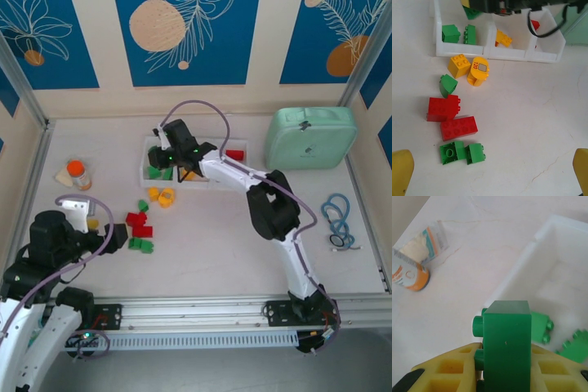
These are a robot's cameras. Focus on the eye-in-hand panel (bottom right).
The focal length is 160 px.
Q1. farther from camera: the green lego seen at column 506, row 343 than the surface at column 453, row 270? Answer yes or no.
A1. No

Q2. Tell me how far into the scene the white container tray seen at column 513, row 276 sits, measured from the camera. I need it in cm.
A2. It's roughly 16.5 centimetres from the lens.

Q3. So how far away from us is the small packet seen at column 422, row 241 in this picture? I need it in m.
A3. The camera is 0.370 metres from the small packet seen at column 422, row 241.

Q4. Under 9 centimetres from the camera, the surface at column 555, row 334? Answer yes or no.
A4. No

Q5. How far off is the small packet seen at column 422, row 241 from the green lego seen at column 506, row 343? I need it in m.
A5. Approximately 0.368 metres.

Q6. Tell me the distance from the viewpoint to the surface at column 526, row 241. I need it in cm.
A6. I'd estimate 26.2 centimetres.

